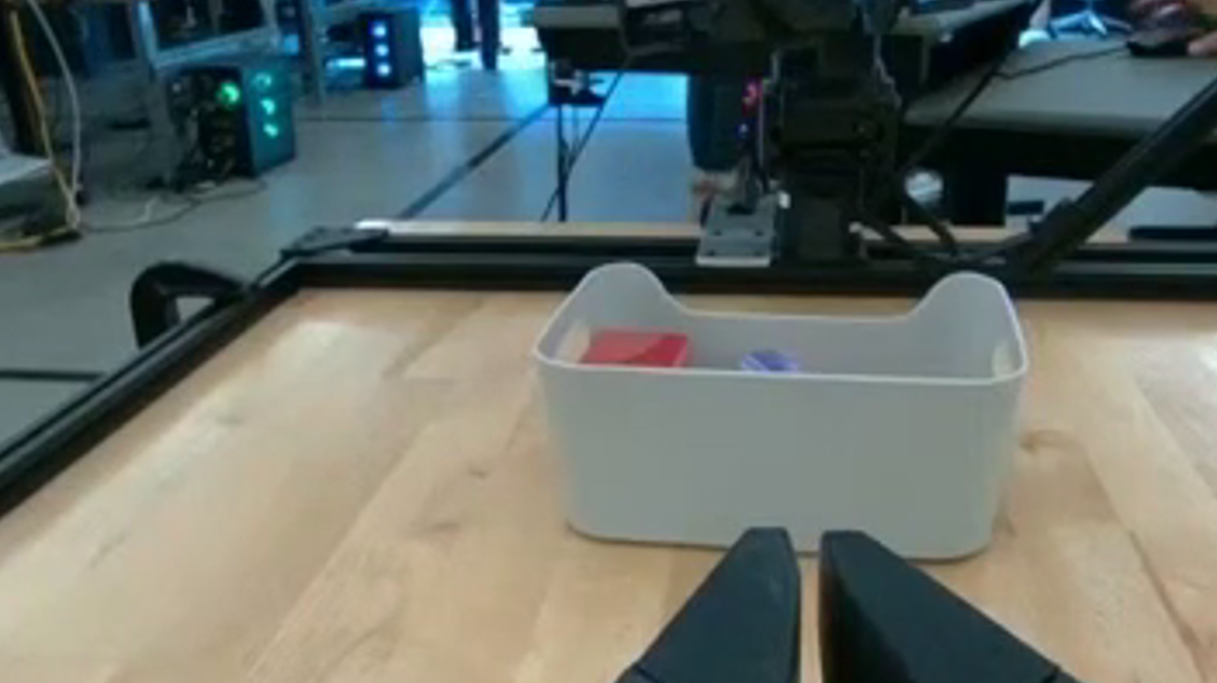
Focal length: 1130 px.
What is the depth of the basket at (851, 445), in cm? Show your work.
Real size ≈ 18.2 cm
Edges: (544, 404), (1015, 418)
Size in the image = sqrt((1015 - 544)^2 + (418 - 404)^2) = 471 px
Depth = focal length * real size / size in the image = 1130 * 18.2 / 471 = 43.7 cm
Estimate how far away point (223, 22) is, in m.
4.207
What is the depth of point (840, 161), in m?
0.746
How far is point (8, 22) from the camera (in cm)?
353.2
